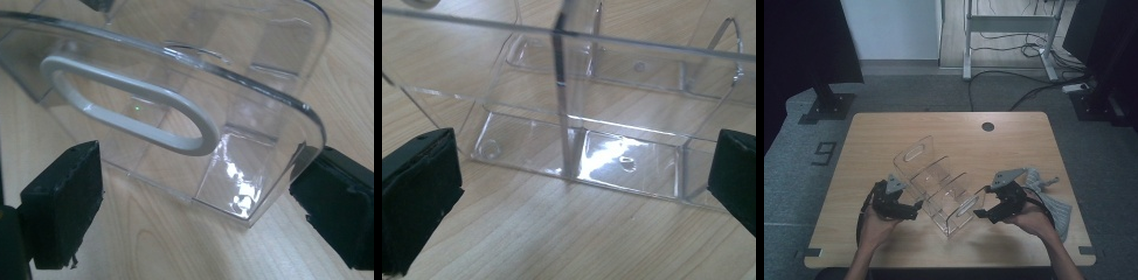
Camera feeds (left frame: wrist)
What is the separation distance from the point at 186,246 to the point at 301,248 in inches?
3.19

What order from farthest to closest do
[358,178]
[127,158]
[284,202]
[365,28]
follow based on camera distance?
1. [365,28]
2. [127,158]
3. [284,202]
4. [358,178]

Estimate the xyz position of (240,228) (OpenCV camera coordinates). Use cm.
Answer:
(3.9, 6.5, 18.9)

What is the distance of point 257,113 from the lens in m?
0.24

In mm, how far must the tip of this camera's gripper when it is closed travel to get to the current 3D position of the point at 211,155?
108

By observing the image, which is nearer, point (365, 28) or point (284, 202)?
point (284, 202)

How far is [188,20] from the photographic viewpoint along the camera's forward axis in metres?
0.31

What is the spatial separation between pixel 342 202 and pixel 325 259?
0.431 ft

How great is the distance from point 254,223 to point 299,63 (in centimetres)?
17.4

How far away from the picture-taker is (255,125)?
233mm

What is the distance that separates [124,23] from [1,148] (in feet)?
0.66

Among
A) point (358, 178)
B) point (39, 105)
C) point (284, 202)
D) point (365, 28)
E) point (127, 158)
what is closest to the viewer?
point (358, 178)

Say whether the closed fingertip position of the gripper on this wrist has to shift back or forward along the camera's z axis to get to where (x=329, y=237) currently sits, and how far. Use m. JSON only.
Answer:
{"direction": "back", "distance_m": 0.033}

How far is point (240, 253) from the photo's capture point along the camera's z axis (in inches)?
7.10

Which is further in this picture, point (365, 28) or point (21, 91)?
point (365, 28)

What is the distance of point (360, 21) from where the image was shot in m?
0.29

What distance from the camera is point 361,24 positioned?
29.1 centimetres

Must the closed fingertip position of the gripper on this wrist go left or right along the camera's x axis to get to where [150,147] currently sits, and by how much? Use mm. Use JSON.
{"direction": "left", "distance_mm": 36}

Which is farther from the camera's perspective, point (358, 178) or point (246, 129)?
point (246, 129)

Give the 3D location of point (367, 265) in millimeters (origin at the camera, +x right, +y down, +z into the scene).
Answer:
(49, 34, 71)

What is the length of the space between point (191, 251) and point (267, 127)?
4.88 inches

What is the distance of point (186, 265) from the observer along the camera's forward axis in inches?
7.00

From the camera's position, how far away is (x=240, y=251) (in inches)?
7.13

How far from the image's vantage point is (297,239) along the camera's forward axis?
0.603 ft

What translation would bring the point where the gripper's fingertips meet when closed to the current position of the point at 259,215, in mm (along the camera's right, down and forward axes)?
(49, 49, 77)

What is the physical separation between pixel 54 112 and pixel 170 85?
0.396ft

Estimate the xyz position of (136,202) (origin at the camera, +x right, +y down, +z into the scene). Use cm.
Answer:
(-4.1, 5.0, 20.2)
